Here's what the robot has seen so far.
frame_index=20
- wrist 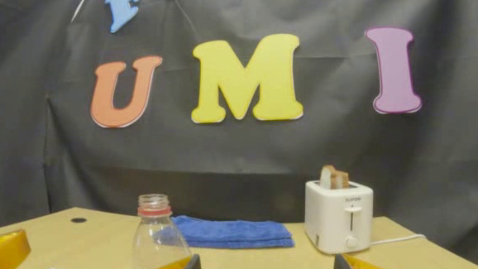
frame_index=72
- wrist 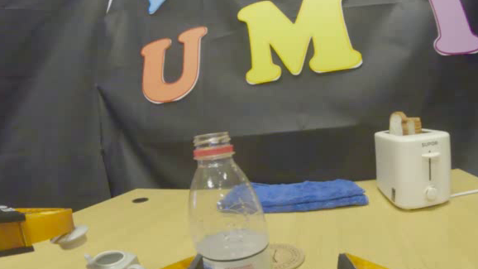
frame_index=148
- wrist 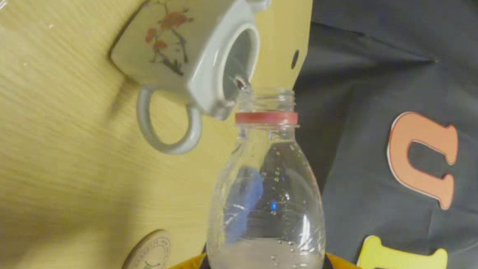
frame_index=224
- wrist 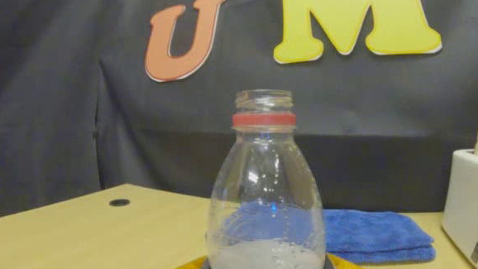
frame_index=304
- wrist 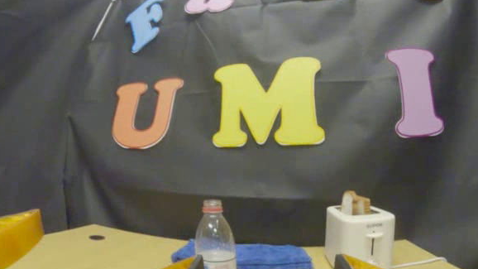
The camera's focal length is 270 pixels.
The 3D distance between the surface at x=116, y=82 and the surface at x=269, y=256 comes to 40.4 in.
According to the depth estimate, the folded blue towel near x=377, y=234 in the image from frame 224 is 13.6 in from the camera.
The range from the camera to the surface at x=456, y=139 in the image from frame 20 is 23.8 in.
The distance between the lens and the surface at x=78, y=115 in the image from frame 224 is 36.2 in.
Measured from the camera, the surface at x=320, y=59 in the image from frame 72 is 28.3 in away.
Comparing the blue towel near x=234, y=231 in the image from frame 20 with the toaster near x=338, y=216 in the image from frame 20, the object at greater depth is the blue towel.
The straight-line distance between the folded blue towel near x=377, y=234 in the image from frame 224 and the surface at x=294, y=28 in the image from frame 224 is 19.6 in.
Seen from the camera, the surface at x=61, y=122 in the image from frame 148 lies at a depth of 4.4 in.
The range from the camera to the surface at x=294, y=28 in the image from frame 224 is 21.3 in.
